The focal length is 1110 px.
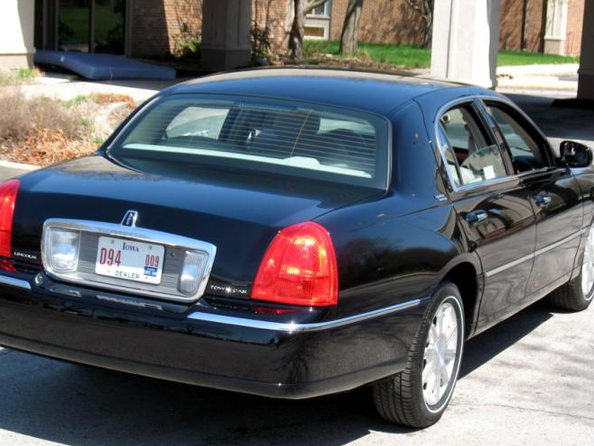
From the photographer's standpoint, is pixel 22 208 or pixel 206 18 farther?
pixel 206 18

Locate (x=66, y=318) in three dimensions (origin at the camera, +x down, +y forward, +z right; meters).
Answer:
(0.40, 4.68, -0.97)

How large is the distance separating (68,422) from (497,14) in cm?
1489

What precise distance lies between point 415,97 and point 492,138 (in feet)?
2.56

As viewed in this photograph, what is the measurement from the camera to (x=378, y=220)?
4863mm

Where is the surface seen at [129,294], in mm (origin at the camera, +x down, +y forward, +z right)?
(297, 4612, -695)

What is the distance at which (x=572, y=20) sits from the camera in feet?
171

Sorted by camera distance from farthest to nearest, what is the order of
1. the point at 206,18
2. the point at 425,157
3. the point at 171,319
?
the point at 206,18
the point at 425,157
the point at 171,319

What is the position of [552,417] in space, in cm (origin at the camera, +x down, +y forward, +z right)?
(98, 560, 129)

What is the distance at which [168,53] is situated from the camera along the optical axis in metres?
32.6

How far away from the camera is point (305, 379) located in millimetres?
4471

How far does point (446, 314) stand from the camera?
5394mm

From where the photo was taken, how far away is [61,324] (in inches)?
185

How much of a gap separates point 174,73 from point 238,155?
21.7 metres

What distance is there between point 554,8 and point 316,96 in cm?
4655

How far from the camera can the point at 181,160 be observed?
17.5 ft

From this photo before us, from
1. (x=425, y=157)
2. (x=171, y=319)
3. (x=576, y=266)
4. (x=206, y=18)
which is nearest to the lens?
(x=171, y=319)

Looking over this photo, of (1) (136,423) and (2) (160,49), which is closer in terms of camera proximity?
(1) (136,423)

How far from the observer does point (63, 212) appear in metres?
4.80

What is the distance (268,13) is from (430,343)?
31.5 meters

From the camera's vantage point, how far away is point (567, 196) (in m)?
7.02

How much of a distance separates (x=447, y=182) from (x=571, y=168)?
84.3 inches
